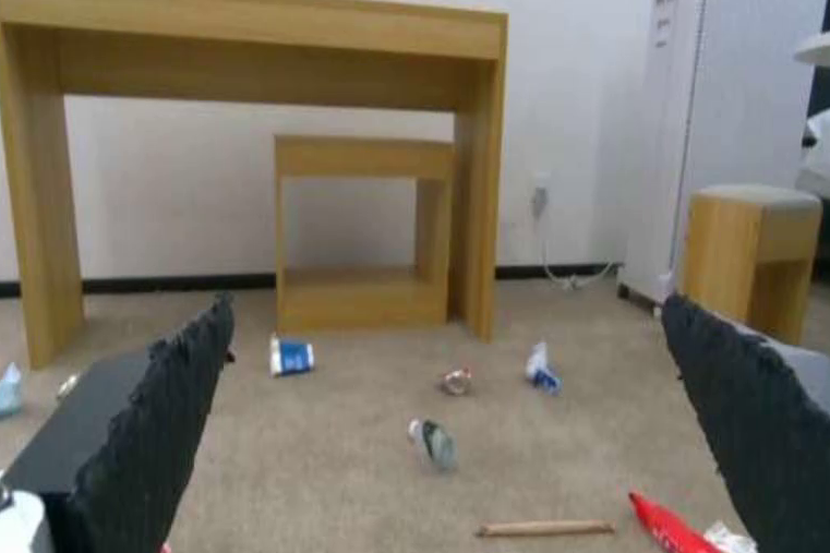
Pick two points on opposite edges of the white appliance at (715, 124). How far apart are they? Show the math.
Real size: about 57.7 cm
Edge pixels: (644, 115), (802, 135)
Apparent size = sqrt((802 - 644)^2 + (135 - 115)^2) = 159 px
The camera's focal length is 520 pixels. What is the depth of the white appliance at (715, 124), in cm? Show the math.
Distance from the camera = focal length * real size / apparent size = 520 * 57.7 / 159 = 188.7 cm
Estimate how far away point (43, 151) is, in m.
1.45
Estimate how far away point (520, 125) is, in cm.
229.0
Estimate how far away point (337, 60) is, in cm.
174.0
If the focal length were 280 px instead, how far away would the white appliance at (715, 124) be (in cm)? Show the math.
Distance from the camera = focal length * real size / apparent size = 280 * 57.7 / 159 = 101.6 cm
